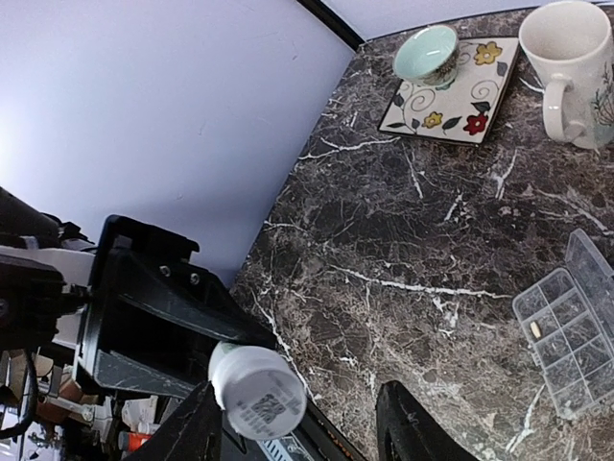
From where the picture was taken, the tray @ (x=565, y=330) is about 22.2 cm away.
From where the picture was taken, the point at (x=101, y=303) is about 13.8 cm away.
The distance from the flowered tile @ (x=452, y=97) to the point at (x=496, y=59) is 9.7 cm.
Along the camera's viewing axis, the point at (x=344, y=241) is 50.7 cm out.
